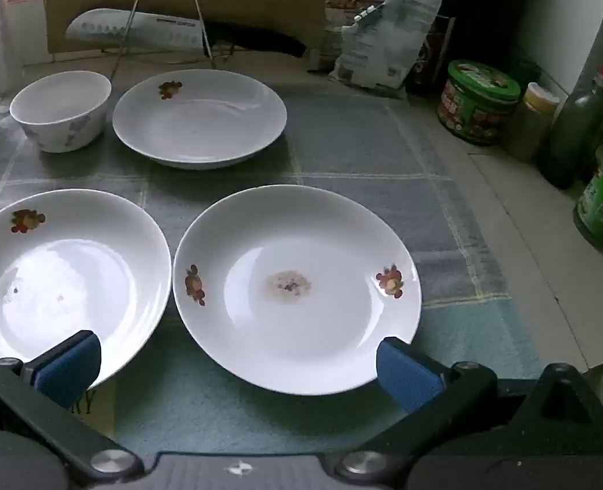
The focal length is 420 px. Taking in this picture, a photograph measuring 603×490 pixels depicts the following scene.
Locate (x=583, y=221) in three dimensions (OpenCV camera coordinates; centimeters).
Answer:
(34.8, -2.6, 43.9)

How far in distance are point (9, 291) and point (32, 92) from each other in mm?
237

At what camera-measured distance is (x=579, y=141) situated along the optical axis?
45.7cm

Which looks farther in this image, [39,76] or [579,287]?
[39,76]

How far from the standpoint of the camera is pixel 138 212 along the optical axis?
1.021ft

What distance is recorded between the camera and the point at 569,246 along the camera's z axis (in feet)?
1.404

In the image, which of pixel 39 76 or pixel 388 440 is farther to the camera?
pixel 39 76

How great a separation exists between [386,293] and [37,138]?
35.1cm

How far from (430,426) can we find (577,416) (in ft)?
0.118

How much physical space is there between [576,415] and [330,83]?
550mm

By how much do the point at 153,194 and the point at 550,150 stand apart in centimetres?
49.3

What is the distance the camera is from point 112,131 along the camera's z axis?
1.365 feet

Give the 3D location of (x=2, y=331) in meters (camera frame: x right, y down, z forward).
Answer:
(-0.213, 0.065, 0.249)

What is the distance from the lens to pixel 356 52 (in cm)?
52.5

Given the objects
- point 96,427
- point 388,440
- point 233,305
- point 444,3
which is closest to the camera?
point 388,440

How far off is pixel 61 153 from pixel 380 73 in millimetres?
409

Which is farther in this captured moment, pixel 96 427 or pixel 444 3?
pixel 444 3

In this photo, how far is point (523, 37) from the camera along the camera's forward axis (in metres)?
0.526

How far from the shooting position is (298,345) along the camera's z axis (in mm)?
293

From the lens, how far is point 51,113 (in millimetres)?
389

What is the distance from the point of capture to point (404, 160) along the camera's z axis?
1.524ft

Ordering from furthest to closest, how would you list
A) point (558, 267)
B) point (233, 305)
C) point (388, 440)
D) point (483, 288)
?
point (558, 267) > point (483, 288) > point (233, 305) > point (388, 440)

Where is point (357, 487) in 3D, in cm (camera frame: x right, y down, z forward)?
(0.9, 3.4, 5.3)
